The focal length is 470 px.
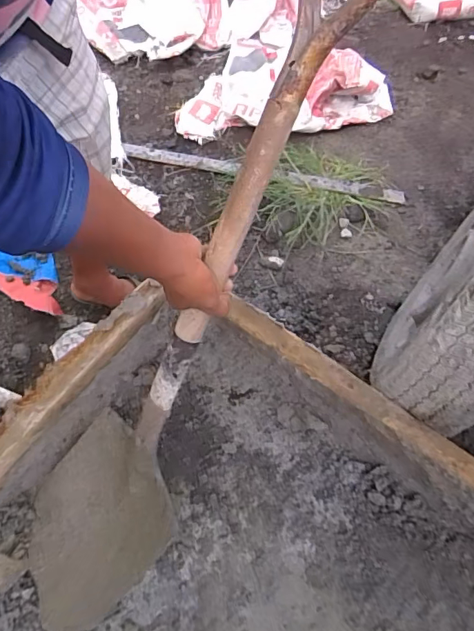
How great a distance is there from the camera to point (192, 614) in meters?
0.787

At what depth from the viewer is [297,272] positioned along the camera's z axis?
1.196 meters

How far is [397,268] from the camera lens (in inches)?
48.43

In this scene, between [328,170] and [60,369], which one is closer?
[60,369]

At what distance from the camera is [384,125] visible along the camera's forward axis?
1478 mm

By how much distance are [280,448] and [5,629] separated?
0.489m

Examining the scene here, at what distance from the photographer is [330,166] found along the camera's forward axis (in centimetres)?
134.5

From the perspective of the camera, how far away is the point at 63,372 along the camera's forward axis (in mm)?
760

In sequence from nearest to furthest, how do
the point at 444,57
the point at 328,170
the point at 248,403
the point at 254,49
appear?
the point at 248,403
the point at 328,170
the point at 254,49
the point at 444,57

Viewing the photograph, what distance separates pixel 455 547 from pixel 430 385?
0.273 metres

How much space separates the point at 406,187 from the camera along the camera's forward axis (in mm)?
1347

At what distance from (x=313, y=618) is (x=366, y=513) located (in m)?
0.171

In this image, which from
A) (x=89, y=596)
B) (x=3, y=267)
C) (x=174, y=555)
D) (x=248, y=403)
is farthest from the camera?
(x=3, y=267)

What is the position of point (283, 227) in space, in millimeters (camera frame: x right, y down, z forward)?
(115, -245, 1212)

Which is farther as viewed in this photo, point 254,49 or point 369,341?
point 254,49

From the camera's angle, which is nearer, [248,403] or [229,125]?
[248,403]

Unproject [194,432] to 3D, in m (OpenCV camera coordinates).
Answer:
(-0.084, 0.194, 0.890)

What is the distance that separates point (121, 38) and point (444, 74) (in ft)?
3.802

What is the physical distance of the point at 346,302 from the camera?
1.176m

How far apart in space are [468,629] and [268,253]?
75.3cm

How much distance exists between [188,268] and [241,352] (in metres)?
0.425

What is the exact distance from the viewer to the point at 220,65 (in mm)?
1537

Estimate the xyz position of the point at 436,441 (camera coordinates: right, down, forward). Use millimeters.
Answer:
(298, 176, 813)
